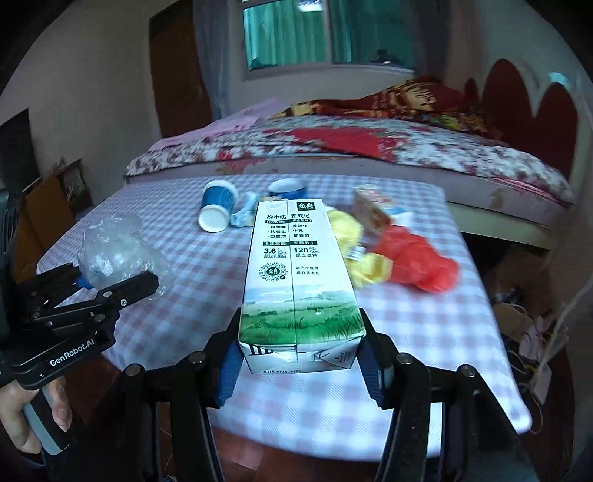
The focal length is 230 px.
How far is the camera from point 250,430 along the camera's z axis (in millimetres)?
148

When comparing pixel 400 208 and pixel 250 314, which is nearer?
pixel 250 314

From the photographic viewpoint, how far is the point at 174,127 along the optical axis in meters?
2.040

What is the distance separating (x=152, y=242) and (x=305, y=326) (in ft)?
1.324

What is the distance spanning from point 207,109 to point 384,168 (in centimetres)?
214.5

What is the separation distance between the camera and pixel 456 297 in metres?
0.214

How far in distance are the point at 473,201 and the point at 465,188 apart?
5.4 cm

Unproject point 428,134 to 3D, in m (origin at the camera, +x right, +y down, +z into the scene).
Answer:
(0.491, -0.459, 0.672)

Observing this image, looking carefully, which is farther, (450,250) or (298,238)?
(450,250)

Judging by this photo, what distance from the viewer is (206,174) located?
699 millimetres

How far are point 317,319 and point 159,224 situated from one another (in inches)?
18.53

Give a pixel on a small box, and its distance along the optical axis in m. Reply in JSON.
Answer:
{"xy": [371, 211], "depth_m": 0.318}

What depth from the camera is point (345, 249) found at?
0.237 m

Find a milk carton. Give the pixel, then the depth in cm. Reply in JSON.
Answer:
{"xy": [296, 274], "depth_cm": 11.3}

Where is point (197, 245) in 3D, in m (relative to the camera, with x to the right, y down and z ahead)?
(-0.168, -0.016, 0.351)

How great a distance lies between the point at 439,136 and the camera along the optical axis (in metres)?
0.663

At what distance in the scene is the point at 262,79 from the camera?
1.624 m

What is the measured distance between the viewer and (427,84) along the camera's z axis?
1.023 m

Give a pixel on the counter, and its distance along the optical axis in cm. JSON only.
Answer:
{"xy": [426, 333], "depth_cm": 18.8}

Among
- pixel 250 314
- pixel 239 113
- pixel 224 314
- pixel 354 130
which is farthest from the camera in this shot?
pixel 239 113
